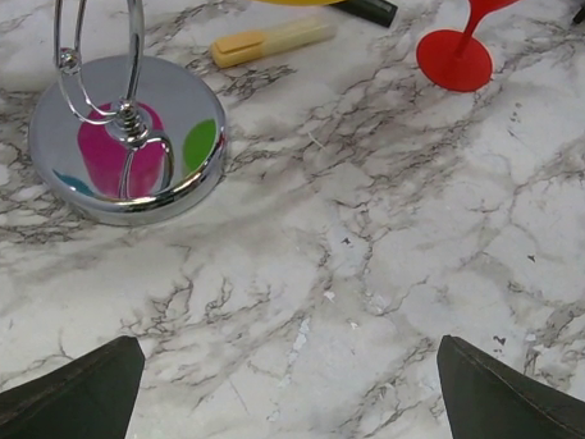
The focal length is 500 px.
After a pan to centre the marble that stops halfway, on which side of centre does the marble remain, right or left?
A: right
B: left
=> A
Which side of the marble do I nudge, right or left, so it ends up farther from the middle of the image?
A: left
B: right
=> A
